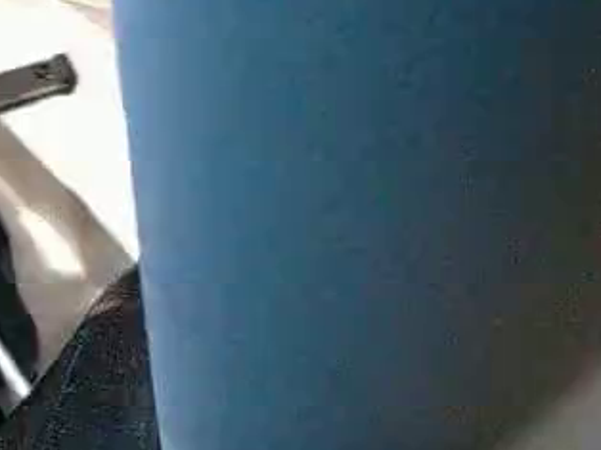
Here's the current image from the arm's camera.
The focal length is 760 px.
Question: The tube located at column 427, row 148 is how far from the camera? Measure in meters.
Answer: 0.046

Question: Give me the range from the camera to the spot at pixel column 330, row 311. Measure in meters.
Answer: 0.055

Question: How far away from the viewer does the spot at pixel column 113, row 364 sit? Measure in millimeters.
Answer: 76

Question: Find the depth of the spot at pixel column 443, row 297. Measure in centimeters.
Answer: 5.2

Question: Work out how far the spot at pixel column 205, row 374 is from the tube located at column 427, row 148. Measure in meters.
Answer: 0.029

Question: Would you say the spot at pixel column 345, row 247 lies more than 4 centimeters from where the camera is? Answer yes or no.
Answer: yes

